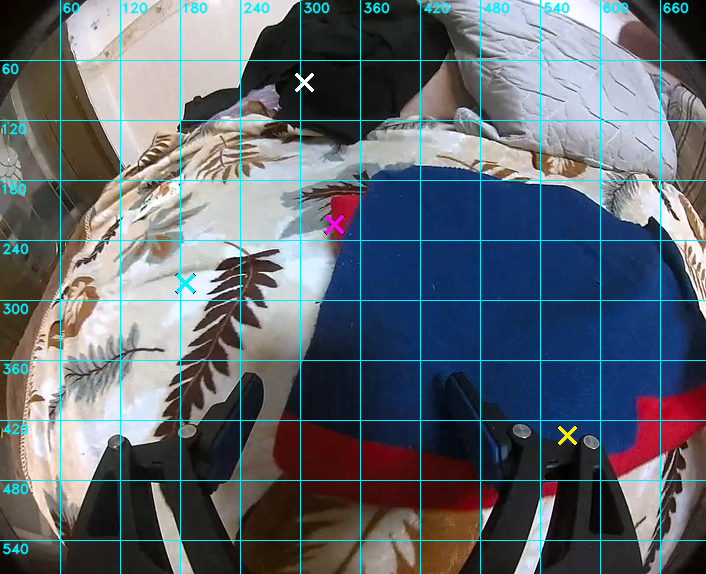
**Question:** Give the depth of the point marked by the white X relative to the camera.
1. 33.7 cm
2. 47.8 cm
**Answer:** 1.

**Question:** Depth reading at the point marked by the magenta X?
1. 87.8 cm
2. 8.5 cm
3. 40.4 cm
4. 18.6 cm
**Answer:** 4.

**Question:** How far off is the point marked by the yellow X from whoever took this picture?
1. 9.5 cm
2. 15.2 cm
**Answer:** 1.

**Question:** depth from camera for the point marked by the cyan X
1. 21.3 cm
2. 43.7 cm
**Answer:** 1.

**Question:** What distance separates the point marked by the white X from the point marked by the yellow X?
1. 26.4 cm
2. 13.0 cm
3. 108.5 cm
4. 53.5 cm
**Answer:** 4.

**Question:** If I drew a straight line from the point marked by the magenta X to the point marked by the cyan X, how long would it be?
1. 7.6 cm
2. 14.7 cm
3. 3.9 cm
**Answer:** 2.

